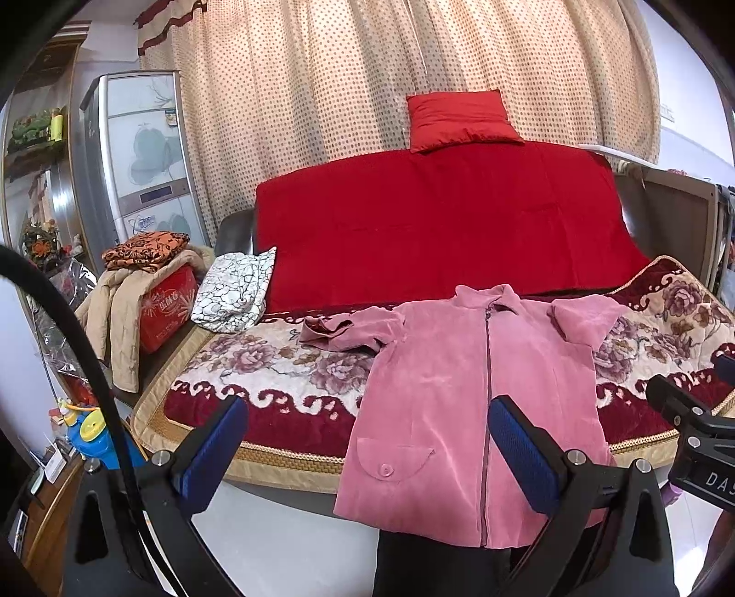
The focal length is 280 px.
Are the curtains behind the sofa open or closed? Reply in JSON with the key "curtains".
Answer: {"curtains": "closed"}
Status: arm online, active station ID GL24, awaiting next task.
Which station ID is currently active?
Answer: The active station ID is GL24.
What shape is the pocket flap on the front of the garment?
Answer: The pocket flap is roughly a half-circle, with a straight top edge and a curved lower edge.
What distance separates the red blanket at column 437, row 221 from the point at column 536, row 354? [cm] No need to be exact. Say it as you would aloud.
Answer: fifty-two centimetres
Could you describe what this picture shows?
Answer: A robot's black grippers with blue pads are in front of a pink jacket laid out on a sofa covered with red and floral fabric, with patterned curtains behind it.
